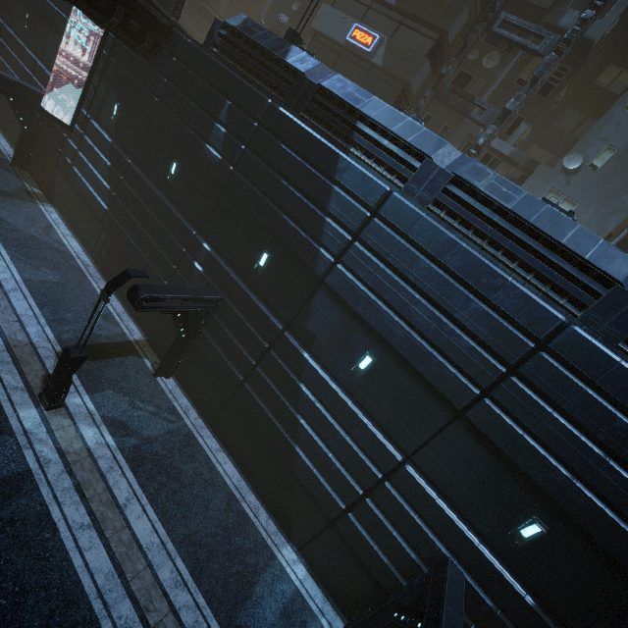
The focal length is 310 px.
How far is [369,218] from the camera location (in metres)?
10.2

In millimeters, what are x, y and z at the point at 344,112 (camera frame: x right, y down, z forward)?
(1069, -6974, 10859)

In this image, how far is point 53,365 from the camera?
37.8ft

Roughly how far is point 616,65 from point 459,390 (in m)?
26.0

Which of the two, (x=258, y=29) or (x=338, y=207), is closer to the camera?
(x=338, y=207)

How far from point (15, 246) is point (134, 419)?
10609 millimetres

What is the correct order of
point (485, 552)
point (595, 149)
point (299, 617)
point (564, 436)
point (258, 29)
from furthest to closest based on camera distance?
point (595, 149) → point (258, 29) → point (299, 617) → point (485, 552) → point (564, 436)

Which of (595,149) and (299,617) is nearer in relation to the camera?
(299,617)

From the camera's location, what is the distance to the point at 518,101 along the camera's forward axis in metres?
16.9

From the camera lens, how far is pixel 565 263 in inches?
323

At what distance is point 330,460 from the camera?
35.8 ft

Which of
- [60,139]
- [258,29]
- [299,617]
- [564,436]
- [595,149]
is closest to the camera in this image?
[564,436]

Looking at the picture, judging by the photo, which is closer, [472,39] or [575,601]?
[575,601]

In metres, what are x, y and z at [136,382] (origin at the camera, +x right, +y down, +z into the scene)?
(-7.45, 2.87, 13.20)

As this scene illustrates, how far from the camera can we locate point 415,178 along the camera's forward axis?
9.78 meters

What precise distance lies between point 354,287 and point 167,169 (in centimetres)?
1090

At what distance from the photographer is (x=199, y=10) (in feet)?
101

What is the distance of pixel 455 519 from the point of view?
30.0 feet

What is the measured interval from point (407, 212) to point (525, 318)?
4369 mm

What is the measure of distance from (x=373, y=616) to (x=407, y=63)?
86.0 feet

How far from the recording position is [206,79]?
13.3 metres

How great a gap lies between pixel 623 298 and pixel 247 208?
38.6ft

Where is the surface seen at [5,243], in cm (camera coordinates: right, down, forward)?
(-1429, -325, 1454)
